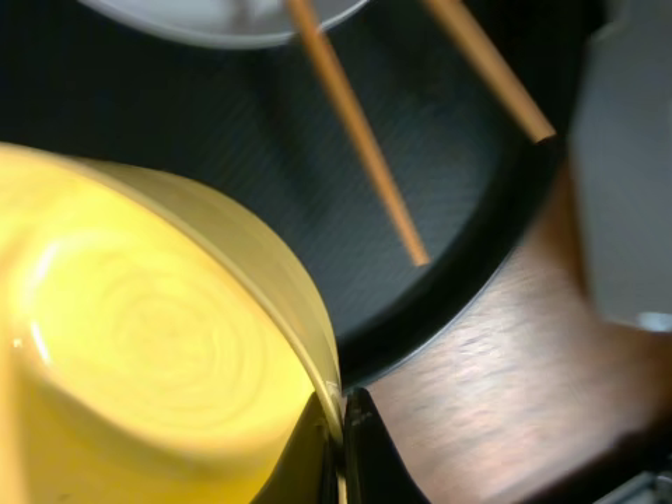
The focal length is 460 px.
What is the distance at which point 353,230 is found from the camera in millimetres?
223

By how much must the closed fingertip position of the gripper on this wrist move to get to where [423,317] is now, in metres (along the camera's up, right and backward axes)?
(0.000, 0.044, -0.140)

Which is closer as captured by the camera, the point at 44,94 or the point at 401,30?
the point at 44,94

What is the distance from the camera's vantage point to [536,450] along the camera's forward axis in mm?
287

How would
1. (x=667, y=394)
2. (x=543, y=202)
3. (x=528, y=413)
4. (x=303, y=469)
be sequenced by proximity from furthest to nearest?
(x=667, y=394) → (x=528, y=413) → (x=543, y=202) → (x=303, y=469)

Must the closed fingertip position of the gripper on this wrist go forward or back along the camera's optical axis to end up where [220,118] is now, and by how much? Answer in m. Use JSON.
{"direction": "forward", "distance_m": 0.101}

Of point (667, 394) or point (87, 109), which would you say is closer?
point (87, 109)

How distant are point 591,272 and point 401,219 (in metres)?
0.14

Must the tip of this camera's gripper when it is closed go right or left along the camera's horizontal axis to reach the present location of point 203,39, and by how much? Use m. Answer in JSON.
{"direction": "left", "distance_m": 0.055}

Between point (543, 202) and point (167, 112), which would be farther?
point (543, 202)

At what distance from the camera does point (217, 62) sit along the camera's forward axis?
0.19 m

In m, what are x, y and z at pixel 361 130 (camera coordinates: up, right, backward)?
(0.057, 0.012, -0.216)

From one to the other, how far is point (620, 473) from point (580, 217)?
19.4 cm

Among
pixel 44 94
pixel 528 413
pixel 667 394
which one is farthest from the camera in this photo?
pixel 667 394

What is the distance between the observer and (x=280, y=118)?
0.20 metres

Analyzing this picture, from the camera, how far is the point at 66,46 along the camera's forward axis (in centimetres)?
17.4

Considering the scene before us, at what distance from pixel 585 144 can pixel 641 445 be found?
22.7cm

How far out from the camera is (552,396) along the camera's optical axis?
28.5cm

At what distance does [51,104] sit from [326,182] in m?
0.12

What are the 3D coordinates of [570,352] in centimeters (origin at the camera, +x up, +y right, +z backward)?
(-6.4, 15.0, -28.5)

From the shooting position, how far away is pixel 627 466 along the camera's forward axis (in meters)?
0.32

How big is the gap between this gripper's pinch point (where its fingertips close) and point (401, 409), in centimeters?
16.6

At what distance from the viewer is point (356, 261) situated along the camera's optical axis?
226 millimetres

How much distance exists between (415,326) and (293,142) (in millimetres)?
110

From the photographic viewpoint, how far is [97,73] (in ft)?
0.59

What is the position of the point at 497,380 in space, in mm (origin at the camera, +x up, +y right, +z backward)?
(-76, 97, -268)

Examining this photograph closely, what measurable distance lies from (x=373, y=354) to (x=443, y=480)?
0.10m
